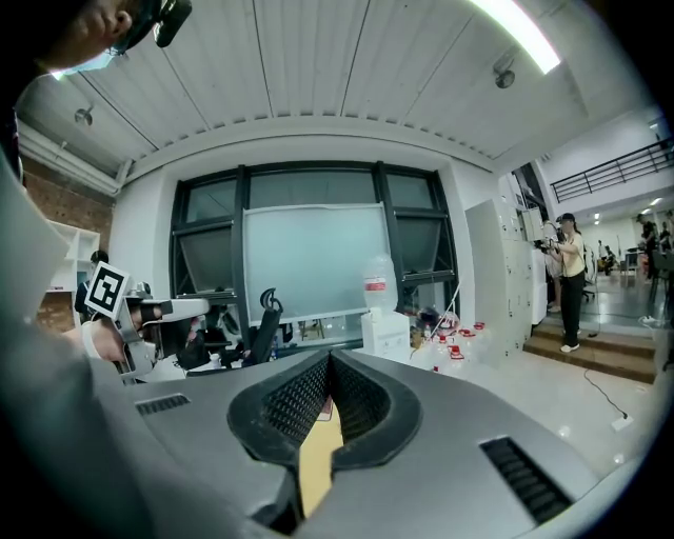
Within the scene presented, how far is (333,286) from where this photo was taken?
168.7 cm

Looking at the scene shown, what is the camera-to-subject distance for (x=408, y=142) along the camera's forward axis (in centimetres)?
146.4

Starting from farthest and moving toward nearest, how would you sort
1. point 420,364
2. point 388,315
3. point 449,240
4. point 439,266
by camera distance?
point 439,266, point 449,240, point 420,364, point 388,315

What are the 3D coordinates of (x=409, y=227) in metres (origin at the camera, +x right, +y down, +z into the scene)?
(0.939, -0.550, 1.847)

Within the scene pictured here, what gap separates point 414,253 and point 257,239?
1906 mm

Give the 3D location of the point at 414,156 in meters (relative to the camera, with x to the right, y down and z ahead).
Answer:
(1.005, -1.446, 1.611)

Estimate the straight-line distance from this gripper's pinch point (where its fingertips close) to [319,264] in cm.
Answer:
158.0

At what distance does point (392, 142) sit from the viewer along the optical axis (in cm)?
147.2

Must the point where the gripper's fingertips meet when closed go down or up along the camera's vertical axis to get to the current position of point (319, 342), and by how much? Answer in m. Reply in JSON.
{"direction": "down", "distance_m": 0.756}

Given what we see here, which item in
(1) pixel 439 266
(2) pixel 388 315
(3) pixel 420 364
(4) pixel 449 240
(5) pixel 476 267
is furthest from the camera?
(1) pixel 439 266

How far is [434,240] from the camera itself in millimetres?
1954

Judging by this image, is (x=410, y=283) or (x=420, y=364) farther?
(x=410, y=283)

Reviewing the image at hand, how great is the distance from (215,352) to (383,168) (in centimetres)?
272.4

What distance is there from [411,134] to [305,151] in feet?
4.17

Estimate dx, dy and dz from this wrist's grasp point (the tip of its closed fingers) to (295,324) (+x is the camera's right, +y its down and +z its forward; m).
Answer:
(-0.422, 0.537, 1.591)

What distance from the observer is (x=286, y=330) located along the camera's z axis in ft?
5.52

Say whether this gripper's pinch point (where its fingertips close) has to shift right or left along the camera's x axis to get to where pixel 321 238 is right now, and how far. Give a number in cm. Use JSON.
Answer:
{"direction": "left", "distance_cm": 12.5}

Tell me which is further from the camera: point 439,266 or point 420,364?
point 439,266

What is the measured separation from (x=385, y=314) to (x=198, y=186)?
8.571 feet

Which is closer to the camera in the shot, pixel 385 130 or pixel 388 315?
pixel 388 315

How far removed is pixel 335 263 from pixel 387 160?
4.807 ft

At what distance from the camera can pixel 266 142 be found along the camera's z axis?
129.5 cm

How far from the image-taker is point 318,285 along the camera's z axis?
1.67 metres

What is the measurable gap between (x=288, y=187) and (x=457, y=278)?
2.40 metres

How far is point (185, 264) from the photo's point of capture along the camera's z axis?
5.034ft

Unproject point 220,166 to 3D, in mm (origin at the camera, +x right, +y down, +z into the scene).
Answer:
(-1315, -1221, 1419)

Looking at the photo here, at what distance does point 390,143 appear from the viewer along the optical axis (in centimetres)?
147.3
